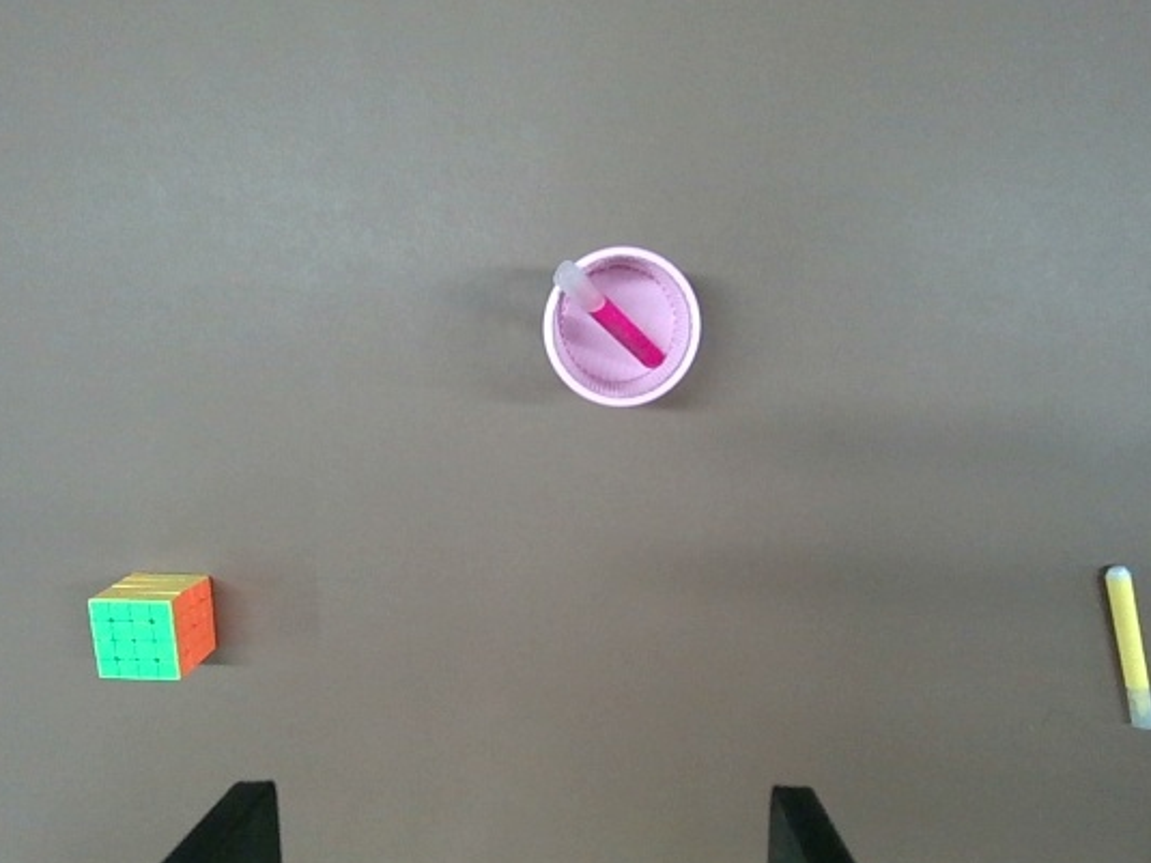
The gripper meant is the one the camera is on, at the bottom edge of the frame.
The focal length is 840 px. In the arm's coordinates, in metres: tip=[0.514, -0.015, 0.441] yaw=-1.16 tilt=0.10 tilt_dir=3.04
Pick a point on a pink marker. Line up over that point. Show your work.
Pink marker: pixel (573, 280)
Where the gripper would land: (593, 498)
Gap right in the picture: about -0.006 m
Gap up in the picture: about 0.139 m
Picture right, in the arm's axes = (cos(yaw), sin(yaw)) = (cos(-1.16), sin(-1.16)) = (0.399, -0.917)
Picture up, in the arm's axes = (-sin(yaw), cos(yaw)) = (0.917, 0.399)
Move = gap right * picture right + gap up * picture up = -0.006 * (0.399, -0.917) + 0.139 * (0.917, 0.399) = (0.125, 0.061) m
New position = tip + move = (0.514, -0.015) + (0.125, 0.061) = (0.639, 0.046) m
Distance to move = sqrt(0.125^2 + 0.061^2) = 0.139 m
Lined up before the move (within 0.02 m)? 0.139 >= 0.02, so no
